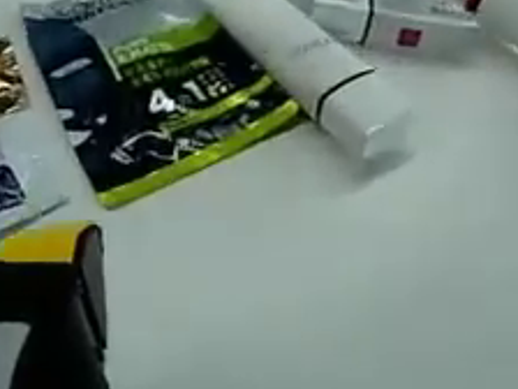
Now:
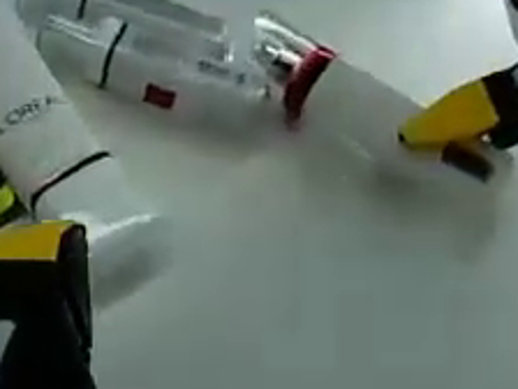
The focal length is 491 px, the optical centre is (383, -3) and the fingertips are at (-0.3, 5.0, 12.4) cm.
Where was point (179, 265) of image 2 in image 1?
[427, 146]
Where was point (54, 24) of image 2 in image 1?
[321, 2]
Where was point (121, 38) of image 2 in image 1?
[372, 3]
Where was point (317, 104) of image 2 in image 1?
[488, 19]
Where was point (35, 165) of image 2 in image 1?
[318, 81]
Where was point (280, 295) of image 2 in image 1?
[501, 169]
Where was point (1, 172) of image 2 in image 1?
[286, 91]
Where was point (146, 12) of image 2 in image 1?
out of view
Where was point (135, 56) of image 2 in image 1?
[386, 12]
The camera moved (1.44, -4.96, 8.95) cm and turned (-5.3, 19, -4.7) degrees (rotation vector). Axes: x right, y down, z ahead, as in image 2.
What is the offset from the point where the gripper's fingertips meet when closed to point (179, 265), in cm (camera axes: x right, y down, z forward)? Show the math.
Same point in image 1: (427, 146)
Lens distortion: too large to triangulate
Depth ≈ 16.9 cm
Right of the camera ≈ -8.5 cm
Down from the camera ≈ 11.1 cm
From the fingertips = (right, down, depth) − fingertips = (-8.5, 11.1, 16.9) − (-0.3, 5.0, 12.4) = (-8.2, 6.1, 4.5) cm
Would the fingertips close on that exact spot? no
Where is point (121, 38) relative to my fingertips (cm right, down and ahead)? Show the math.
Same point in image 1: (372, 3)
Lens distortion: significant, but it mostly cancels in the depth
With the camera's turn undone = (372, 3) rotated by (5.3, -19, 4.7) degrees = (203, -52)
Disparity in y = -52 − 38 = -90 px
Pixels from centre = -52 − (-3) = -49 px
Depth = (focal length × move down − pixels from centre × move ahead) ÷ disparity = (491 × (-4.96) − (-49) × 8.95) ÷ (-90) = (-2435.36 − (-438.55)) ÷ (-90) = -1996.81 ÷ (-90) = 22.2 cm
Right of the camera ≈ -13.2 cm
Down from the camera ≈ 2.0 cm
From the fingertips = (right, down, depth) − fingertips = (-13.2, 2.0, 22.2) − (-0.3, 5.0, 12.4) = (-12.9, -3.0, 9.8) cm
Would the fingertips close on that exact spot? no
